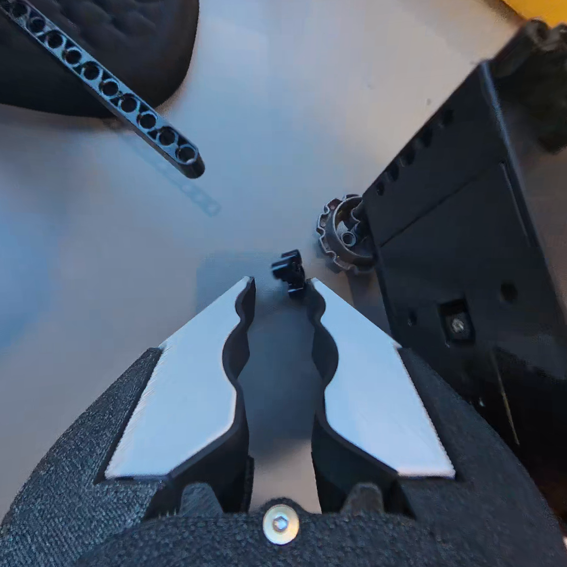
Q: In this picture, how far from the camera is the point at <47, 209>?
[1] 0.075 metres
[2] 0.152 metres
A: [2] 0.152 metres
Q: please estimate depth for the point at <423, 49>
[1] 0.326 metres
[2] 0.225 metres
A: [2] 0.225 metres
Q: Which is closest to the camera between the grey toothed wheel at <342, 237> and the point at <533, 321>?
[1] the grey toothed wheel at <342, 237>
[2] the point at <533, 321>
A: [2] the point at <533, 321>
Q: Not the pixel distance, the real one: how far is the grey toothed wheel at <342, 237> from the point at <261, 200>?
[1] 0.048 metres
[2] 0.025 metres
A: [1] 0.048 metres
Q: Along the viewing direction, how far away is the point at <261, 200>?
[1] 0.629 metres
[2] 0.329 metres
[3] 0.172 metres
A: [3] 0.172 metres
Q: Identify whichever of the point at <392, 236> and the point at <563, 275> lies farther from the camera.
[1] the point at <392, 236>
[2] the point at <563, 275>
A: [1] the point at <392, 236>
